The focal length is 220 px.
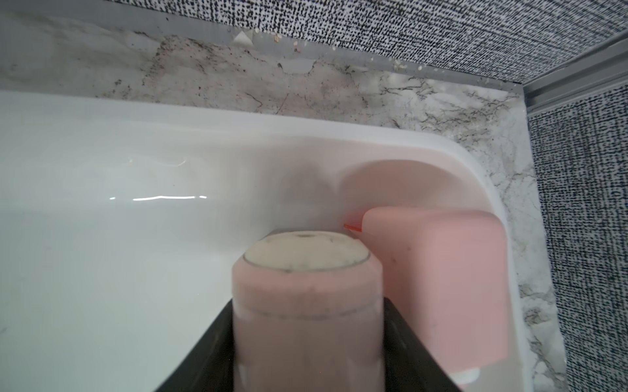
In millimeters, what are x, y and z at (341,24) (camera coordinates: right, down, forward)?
(32, -136, 193)

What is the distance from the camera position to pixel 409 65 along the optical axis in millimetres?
235

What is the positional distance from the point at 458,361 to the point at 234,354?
0.088m

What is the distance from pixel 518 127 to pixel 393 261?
0.274 metres

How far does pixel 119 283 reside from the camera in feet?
0.399

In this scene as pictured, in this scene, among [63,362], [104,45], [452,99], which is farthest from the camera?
[452,99]

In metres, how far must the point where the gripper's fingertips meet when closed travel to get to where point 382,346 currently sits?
0.032

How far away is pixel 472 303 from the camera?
0.093m

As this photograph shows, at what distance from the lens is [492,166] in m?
0.232

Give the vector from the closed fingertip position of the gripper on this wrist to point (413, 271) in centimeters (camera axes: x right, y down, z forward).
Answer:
(4.4, -1.9, -0.5)

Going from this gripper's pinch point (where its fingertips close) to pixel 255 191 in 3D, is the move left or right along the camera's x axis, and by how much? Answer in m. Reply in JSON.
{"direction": "left", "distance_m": 0.035}

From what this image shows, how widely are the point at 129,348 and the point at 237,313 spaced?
0.100 m

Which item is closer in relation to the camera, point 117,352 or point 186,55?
point 117,352

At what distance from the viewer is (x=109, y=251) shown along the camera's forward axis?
12.1cm

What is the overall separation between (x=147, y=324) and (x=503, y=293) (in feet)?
0.604

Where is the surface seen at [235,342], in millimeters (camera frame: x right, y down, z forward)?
(-23, 46, 71)

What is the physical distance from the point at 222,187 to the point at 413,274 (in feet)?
0.387

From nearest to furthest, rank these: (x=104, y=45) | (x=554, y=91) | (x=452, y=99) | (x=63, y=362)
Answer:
(x=63, y=362) < (x=104, y=45) < (x=452, y=99) < (x=554, y=91)

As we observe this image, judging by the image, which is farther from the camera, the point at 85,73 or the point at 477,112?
the point at 477,112

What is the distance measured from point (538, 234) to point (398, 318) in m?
0.278

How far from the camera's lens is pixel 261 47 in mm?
178

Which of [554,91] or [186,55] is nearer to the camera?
[186,55]

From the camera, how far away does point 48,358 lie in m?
0.110

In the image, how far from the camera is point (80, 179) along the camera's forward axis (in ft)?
0.382

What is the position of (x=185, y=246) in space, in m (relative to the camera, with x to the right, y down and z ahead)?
(-0.073, 0.032, 0.134)

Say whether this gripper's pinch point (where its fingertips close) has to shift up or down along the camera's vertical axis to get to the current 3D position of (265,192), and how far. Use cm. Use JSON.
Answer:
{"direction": "up", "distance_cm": 4.9}

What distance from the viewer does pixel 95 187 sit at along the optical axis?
11.8cm
